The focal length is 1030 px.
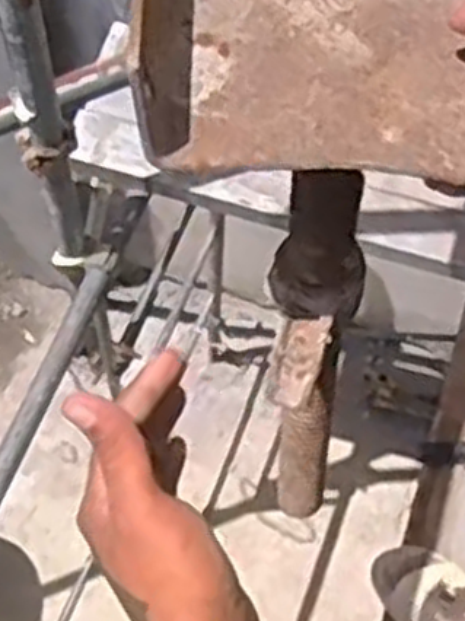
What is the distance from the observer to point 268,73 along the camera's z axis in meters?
0.39

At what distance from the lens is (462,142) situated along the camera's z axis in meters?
0.37

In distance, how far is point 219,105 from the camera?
14.84 inches

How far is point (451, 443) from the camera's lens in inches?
61.47

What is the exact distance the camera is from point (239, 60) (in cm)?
39.2

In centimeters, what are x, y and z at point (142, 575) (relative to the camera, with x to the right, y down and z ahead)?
(-4.0, 11.4, 44.8)

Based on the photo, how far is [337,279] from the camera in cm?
49.2

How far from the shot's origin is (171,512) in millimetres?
451

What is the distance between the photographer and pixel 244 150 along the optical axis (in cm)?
36.1

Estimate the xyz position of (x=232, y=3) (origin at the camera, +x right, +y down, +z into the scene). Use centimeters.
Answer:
(0.0, -12.6, 41.3)

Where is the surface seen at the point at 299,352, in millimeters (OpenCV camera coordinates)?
(31, 19, 488)

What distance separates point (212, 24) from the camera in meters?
0.41
